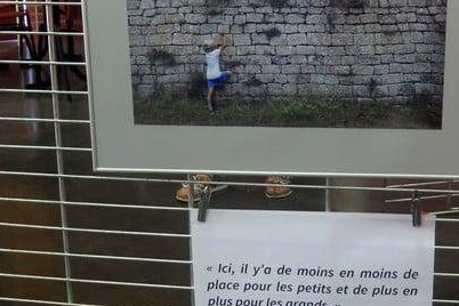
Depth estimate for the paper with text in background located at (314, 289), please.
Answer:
116.2 cm or so.
